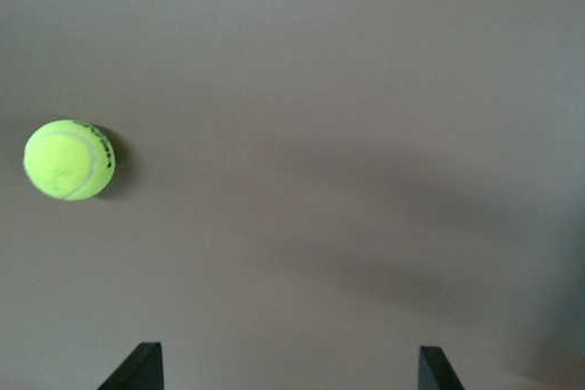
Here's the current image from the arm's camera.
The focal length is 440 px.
* **the yellow-green tennis ball at pixel x=68, y=152 offset from gripper (L/R):** 20 centimetres left
* **the yellow-green tennis ball at pixel x=68, y=152 forward separation from the gripper tips along the tool axis:** 21 centimetres
